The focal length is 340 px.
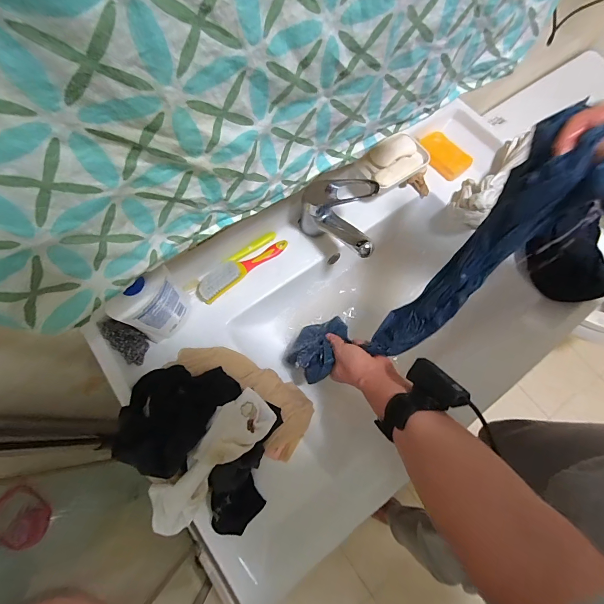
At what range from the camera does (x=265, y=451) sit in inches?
19.07

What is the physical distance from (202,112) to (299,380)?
48.6cm

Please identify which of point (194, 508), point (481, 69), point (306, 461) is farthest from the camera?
point (306, 461)

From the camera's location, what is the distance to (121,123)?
0.570 feet

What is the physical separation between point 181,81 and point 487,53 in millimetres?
293

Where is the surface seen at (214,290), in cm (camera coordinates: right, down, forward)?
(-14.2, -1.9, 55.1)

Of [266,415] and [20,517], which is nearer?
[266,415]

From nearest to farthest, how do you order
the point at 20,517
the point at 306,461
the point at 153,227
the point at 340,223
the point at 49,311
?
the point at 49,311 → the point at 153,227 → the point at 306,461 → the point at 340,223 → the point at 20,517

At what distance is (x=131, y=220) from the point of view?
22.8cm

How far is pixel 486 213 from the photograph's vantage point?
0.587m

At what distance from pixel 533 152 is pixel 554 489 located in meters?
0.469

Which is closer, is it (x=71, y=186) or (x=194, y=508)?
(x=71, y=186)

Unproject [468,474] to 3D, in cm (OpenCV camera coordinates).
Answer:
(15.1, 15.7, 31.1)

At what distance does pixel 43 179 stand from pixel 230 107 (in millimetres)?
107

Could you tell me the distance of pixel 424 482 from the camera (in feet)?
1.071

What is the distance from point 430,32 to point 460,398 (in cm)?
34.4

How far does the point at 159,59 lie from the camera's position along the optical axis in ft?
0.506

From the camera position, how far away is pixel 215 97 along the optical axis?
0.190 meters

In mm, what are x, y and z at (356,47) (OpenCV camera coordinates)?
(35, -163, 219)

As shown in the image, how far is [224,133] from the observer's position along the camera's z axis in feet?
0.691

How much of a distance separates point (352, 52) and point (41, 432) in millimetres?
833

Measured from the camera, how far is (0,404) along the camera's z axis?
594 mm
